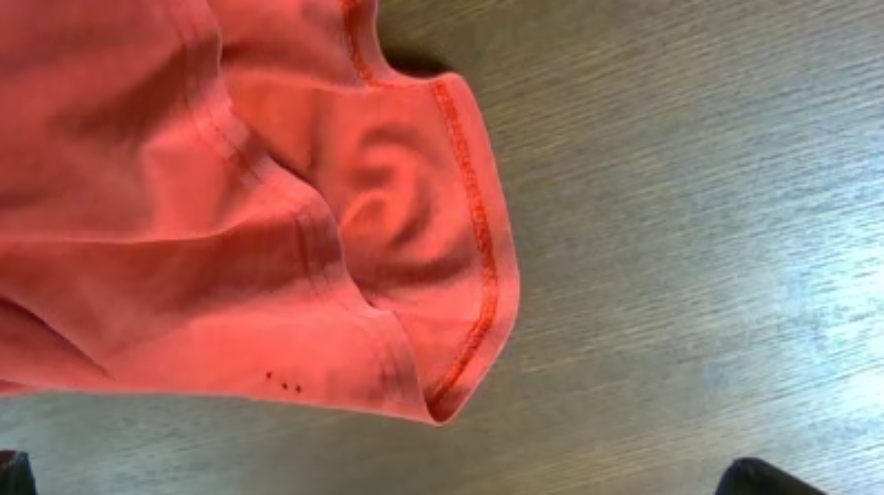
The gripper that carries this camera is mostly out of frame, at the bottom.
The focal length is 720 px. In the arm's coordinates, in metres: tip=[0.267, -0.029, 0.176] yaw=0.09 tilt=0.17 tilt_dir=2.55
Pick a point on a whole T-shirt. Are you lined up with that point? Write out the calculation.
Whole T-shirt: pixel (67, 165)
Where the gripper would land: (444, 168)
Gap right in the image ≈ -0.148 m
Gap up in the image ≈ -0.003 m
Image right, in the arm's axes = (cos(yaw), sin(yaw)) = (cos(0.09), sin(0.09)) = (0.996, 0.090)
Image up, in the arm's axes = (-sin(yaw), cos(yaw)) = (-0.090, 0.996)
Move = gap right × image right + gap up × image up = -0.148 × (0.996, 0.090) + (-0.003) × (-0.090, 0.996) = (-0.147, -0.016) m
Target = tip + move = (0.267, -0.029) + (-0.147, -0.016) = (0.120, -0.045) m
Length of the move = √((-0.147)² + (-0.016)²) = 0.148 m
Lined up (within 0.02 m)? 0.148 ≥ 0.02, so no
